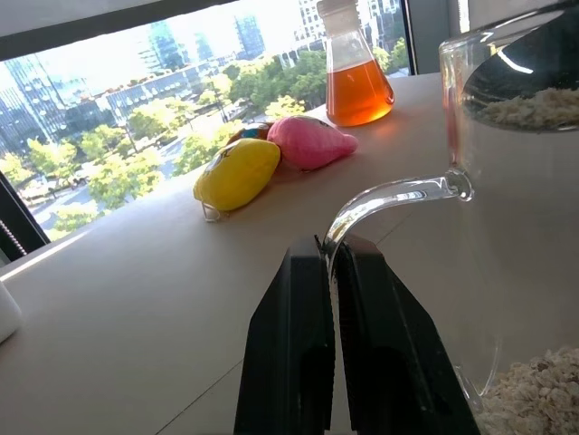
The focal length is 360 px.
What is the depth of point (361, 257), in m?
0.078
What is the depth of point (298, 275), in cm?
7.4
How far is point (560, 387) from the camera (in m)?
0.112
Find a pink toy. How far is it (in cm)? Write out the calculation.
Location: (308, 142)
Edge pixels: (272, 126), (337, 158)
Span in the image = √((337 − 272)² + (158 − 126)²) = 72 px
True span ≈ 8.1 cm
Depth = focal length × true span / span in the image = 360 × 8.1 / 72 = 40.5 cm
